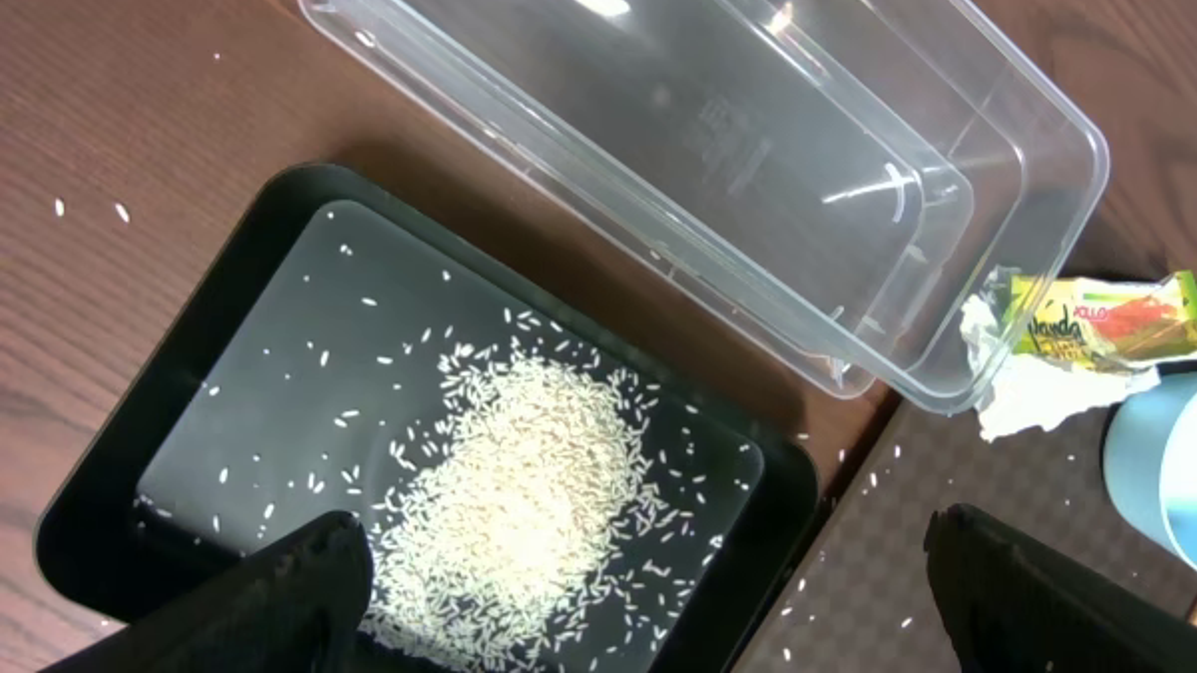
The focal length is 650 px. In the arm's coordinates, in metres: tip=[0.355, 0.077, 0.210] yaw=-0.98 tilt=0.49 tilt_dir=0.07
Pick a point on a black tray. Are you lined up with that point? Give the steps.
Black tray: at (126, 556)
Spot straight below the gripper: (520, 370)
Offset right in the picture ≈ -0.159 m
Offset up in the picture ≈ -0.072 m
Picture right, in the arm's axes = (cos(yaw), sin(yaw)) = (cos(-0.98), sin(-0.98)) = (0.557, -0.830)
Picture up, in the arm's axes = (-sin(yaw), cos(yaw)) = (0.830, 0.557)
Move = offset right × picture right + offset up × picture up = -0.159 × (0.557, -0.830) + (-0.072) × (0.830, 0.557) = (-0.148, 0.092) m
Goal = tip + move = (0.355, 0.077) + (-0.148, 0.092) = (0.207, 0.169) m
Distance to move = √((-0.148)² + 0.092²) = 0.174 m
Lined up (within 0.02 m)? 0.174 ≥ 0.02, so no
